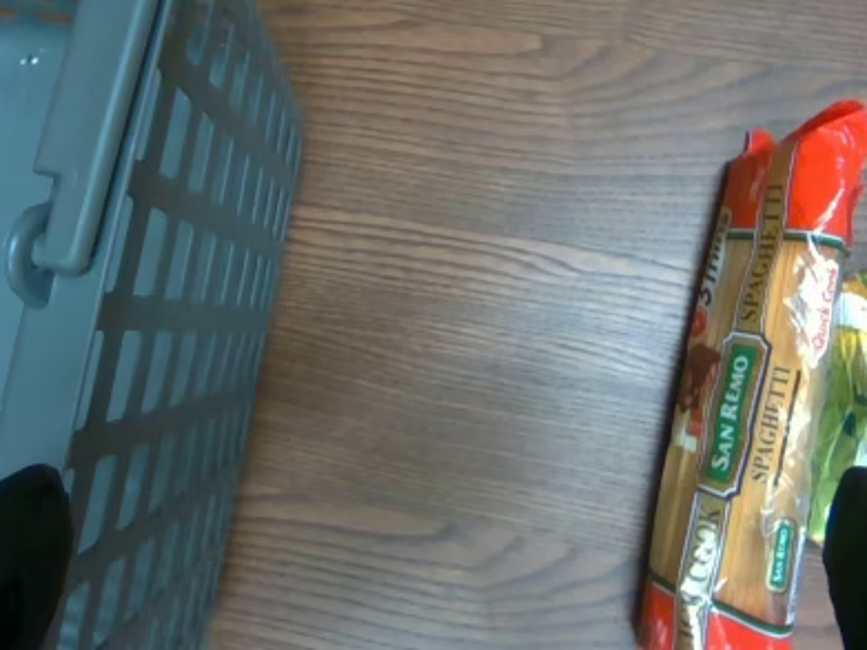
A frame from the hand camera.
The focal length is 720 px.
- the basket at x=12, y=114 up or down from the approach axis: down
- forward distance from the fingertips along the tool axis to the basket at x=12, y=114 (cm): 35.3
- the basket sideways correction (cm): 25.5 to the left
